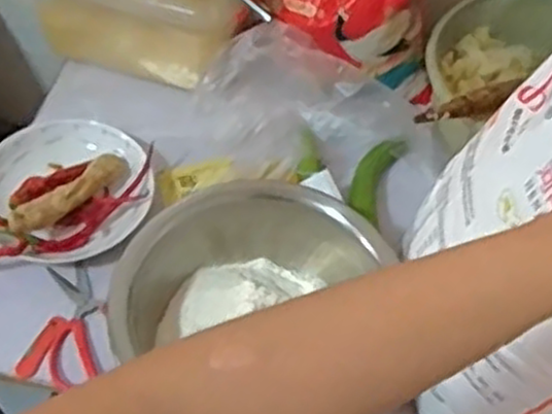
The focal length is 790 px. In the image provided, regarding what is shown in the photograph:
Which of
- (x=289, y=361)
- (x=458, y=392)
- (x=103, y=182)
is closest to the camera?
(x=289, y=361)

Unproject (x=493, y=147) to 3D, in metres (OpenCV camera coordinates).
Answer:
(0.175, -0.047, 0.633)

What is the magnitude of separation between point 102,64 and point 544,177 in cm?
68.2

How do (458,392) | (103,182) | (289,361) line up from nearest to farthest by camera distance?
1. (289,361)
2. (458,392)
3. (103,182)

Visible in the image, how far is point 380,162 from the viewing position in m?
0.964

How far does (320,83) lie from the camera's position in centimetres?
90.7

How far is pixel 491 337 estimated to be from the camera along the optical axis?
34.7cm

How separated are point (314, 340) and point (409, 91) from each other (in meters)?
0.727

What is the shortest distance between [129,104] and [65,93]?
0.100 meters

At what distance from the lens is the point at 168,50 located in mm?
1035

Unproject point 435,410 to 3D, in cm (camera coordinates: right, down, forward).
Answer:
(15.2, 19.4, 73.8)

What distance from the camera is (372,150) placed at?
3.133 ft

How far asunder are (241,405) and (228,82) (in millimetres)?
685

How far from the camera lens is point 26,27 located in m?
1.418

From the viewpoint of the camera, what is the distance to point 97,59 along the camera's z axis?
1057 mm

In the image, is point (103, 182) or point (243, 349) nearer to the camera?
point (243, 349)

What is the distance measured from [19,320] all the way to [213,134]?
0.996 feet

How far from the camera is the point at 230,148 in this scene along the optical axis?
94.4 cm

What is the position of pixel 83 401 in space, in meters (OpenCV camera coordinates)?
(-0.079, 0.081, 0.325)

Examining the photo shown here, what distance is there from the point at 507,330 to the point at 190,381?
14.2cm

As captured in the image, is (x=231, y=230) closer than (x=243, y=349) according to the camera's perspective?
No

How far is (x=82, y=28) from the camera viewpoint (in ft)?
3.352

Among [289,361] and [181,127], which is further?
[181,127]
